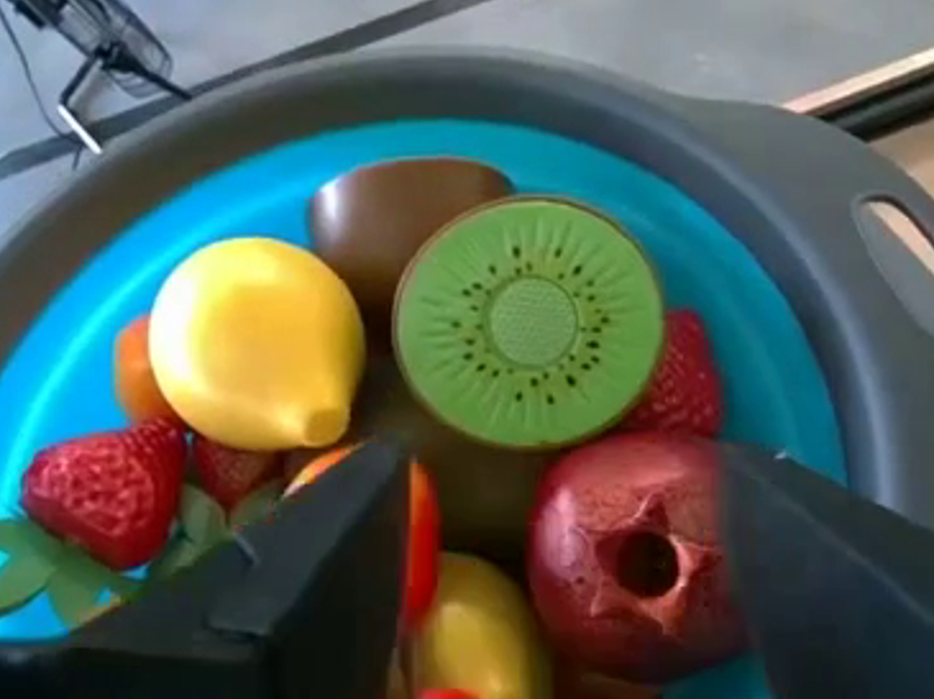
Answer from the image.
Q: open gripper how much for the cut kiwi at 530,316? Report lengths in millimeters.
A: approximately 51 mm
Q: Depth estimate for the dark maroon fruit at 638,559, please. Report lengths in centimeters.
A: approximately 14.1 cm
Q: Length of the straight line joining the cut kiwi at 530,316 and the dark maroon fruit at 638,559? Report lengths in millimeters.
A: approximately 48 mm
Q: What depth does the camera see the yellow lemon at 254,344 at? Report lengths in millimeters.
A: approximately 156 mm
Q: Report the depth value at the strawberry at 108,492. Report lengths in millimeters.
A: approximately 164 mm
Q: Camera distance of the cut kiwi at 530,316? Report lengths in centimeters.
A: approximately 15.6 cm
